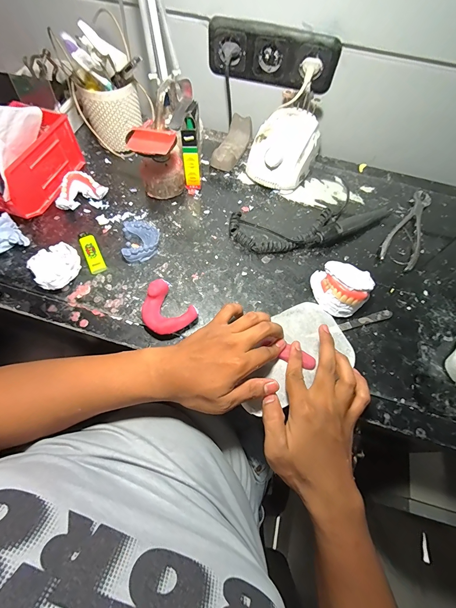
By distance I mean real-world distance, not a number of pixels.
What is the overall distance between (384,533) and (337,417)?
90.9 centimetres

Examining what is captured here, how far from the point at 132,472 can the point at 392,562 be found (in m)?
1.050

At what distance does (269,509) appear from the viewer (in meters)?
0.602

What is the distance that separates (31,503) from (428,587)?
46.27 inches

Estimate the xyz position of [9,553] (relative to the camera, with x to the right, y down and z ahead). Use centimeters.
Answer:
(-13.3, 15.2, 17.7)

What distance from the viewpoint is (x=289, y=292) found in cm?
44.0

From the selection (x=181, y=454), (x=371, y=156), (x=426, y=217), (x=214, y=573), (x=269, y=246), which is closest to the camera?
(x=214, y=573)

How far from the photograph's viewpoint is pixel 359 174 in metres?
0.567

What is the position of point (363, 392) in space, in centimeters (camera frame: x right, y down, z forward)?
(15.7, 10.3, 33.8)

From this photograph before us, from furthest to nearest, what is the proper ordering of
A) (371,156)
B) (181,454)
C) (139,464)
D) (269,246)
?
1. (371,156)
2. (269,246)
3. (181,454)
4. (139,464)

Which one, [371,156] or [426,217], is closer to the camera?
[426,217]

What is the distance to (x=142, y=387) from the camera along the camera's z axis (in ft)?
1.044

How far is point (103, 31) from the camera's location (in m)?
0.544

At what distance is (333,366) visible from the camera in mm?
338

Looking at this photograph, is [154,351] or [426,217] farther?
[426,217]

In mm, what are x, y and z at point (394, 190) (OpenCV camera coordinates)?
(315, -215, 552)

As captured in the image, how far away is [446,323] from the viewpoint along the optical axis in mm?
428

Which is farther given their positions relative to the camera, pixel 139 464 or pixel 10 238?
pixel 10 238

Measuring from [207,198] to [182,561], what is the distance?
1.588 feet

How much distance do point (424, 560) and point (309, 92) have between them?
124.1 cm

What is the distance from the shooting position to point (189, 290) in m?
0.431

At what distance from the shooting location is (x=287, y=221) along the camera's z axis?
50.4cm

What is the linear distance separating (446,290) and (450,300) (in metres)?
0.017
